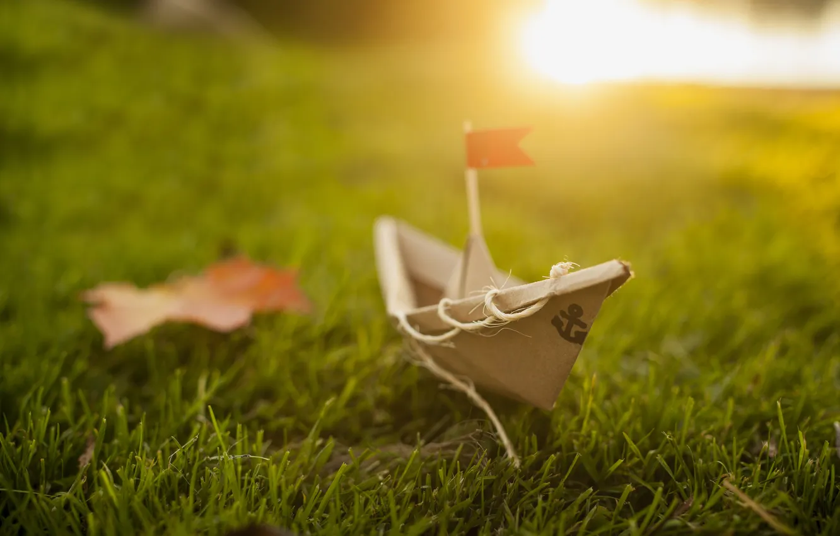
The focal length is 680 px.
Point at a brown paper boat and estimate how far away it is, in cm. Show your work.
Location: (492, 348)
Endpoints: (376, 267), (581, 345)
Apparent size = sqrt((581 - 376)^2 + (345 - 267)^2) = 219 px
True size ≈ 8.6 cm
Distance = focal length * true size / apparent size = 680 * 8.6 / 219 = 26.7 cm
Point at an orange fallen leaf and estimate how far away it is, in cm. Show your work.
Location: (195, 299)
Endpoints: (89, 314), (297, 287)
Apparent size = sqrt((297 - 89)^2 + (314 - 287)^2) = 210 px
True size ≈ 11.5 cm
Distance = focal length * true size / apparent size = 680 * 11.5 / 210 = 37.2 cm
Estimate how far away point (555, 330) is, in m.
0.25
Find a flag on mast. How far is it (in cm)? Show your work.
Location: (496, 148)
Endpoints: (467, 149), (521, 148)
Apparent size = sqrt((521 - 467)^2 + (149 - 148)^2) = 54 px
True size ≈ 2.2 cm
Distance = focal length * true size / apparent size = 680 * 2.2 / 54 = 27.7 cm
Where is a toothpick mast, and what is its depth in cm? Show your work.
Location: (473, 247)
Endpoints: (468, 294), (470, 124)
Apparent size = sqrt((470 - 468)^2 + (294 - 124)^2) = 170 px
True size ≈ 7.3 cm
Distance = focal length * true size / apparent size = 680 * 7.3 / 170 = 29.2 cm
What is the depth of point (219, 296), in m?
0.38
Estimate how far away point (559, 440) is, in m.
0.28
